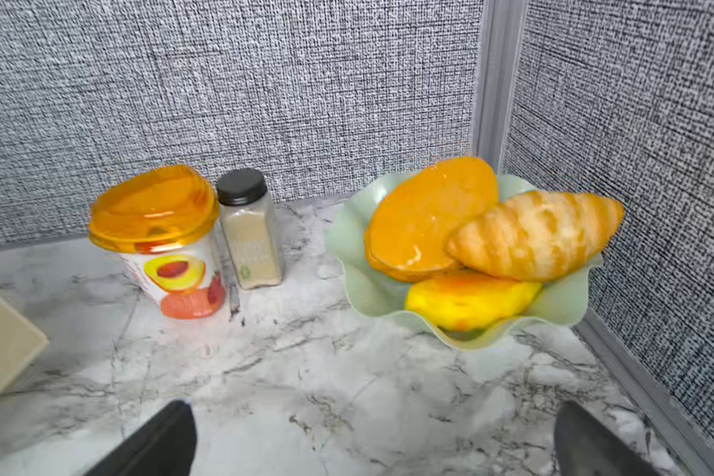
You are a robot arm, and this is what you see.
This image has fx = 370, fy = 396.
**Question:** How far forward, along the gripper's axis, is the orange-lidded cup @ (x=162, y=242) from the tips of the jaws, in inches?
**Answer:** About 7.2 in

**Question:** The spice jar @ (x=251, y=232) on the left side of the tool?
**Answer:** Yes

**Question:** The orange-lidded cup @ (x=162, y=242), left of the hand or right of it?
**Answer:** Left

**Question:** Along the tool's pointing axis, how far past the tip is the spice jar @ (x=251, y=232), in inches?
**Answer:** About 9.3 in

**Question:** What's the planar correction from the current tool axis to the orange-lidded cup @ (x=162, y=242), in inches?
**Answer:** Left: 6.5 in; down: 2.3 in

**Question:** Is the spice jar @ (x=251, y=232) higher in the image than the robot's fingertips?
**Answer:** Yes

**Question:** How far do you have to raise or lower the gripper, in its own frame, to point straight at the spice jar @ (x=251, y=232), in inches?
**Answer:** Down: 3.1 in

